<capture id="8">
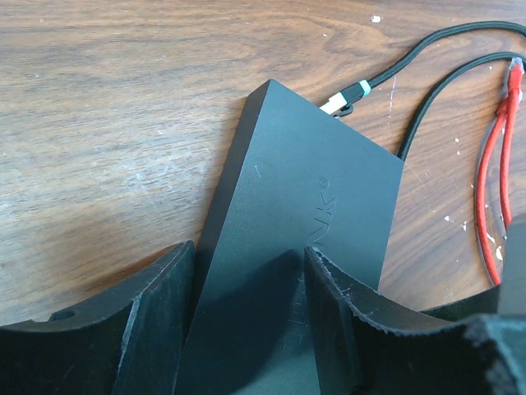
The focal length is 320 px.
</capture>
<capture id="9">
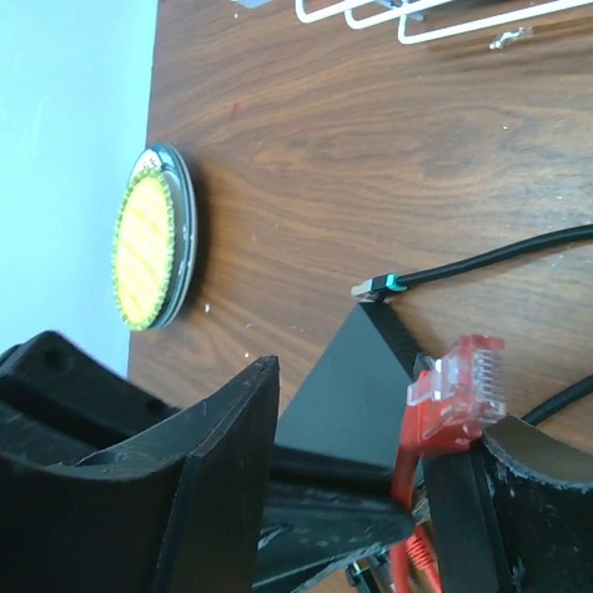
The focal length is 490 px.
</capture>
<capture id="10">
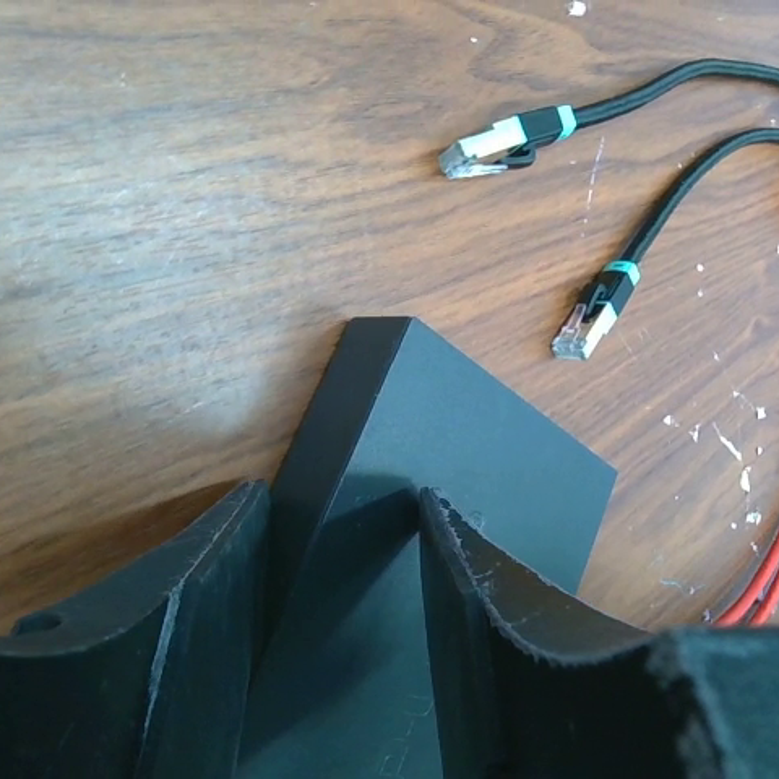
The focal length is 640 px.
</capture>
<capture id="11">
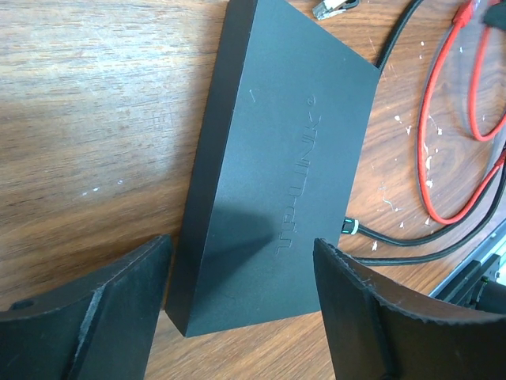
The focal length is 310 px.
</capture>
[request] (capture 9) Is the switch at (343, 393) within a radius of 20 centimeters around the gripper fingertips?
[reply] yes
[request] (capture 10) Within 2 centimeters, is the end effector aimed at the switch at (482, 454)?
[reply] no
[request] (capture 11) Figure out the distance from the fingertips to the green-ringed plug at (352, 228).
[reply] Looks like 10.6 centimeters.
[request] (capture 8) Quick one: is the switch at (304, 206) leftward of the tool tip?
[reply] no
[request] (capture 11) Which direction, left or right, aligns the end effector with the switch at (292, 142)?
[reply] Right!
